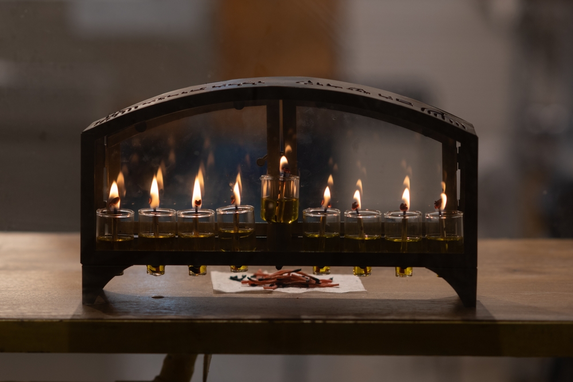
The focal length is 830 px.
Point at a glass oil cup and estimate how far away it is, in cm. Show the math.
Position in the image: (362, 235)
Opposite edges: (362, 276), (363, 209)
Size in pixels = √((363 - 362)² + (276 - 209)²) = 67 px
True size ≈ 6.0 cm
Depth = focal length × true size / size in pixels = 830 × 6.0 / 67 = 74.3 cm
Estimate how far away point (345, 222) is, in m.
0.751
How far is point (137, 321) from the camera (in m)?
0.703
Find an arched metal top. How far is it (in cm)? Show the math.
Position in the image: (297, 94)
Opposite edges: (94, 122), (472, 125)
Size in pixels = √((472 - 94)² + (125 - 122)²) = 378 px
True size ≈ 33.1 cm
Depth = focal length × true size / size in pixels = 830 × 33.1 / 378 = 72.7 cm
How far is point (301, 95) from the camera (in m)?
0.722
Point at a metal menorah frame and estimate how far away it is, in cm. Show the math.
Position in the image: (275, 111)
Opposite edges: (83, 174), (476, 174)
Size in pixels = 476 - 83 = 393 px
True size ≈ 34.9 cm
Depth = focal length × true size / size in pixels = 830 × 34.9 / 393 = 73.7 cm
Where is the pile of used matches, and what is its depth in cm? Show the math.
Position in the image: (287, 279)
Opposite edges: (238, 280), (337, 284)
Size in pixels = √((337 - 238)² + (284 - 280)²) = 99 px
True size ≈ 9.9 cm
Depth = focal length × true size / size in pixels = 830 × 9.9 / 99 = 83.0 cm
